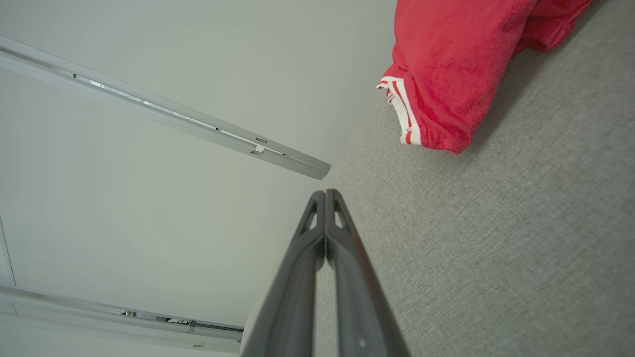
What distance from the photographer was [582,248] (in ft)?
0.371

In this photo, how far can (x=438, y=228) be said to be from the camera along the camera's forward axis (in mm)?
190

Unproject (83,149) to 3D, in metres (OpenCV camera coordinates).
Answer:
(-0.740, -0.088, 0.746)

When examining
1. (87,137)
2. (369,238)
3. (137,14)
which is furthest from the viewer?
(87,137)

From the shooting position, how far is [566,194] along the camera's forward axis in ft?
0.410

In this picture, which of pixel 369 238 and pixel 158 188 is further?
pixel 158 188

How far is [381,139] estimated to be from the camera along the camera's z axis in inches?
12.47

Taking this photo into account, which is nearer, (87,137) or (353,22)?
(353,22)

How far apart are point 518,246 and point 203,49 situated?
0.754 meters

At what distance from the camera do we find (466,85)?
165mm

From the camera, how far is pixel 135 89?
2.199 feet

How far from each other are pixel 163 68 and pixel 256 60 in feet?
0.832

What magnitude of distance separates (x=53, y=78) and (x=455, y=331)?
1.011m

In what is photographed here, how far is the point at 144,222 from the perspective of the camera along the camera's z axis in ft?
2.988

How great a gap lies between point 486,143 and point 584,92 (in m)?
0.059

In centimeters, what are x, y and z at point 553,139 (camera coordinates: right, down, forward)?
(14.1, -2.3, 13.8)

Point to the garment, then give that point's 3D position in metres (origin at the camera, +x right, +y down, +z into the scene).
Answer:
(456, 64), at (0.098, -0.079, 0.167)

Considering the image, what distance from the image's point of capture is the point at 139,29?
0.599 meters
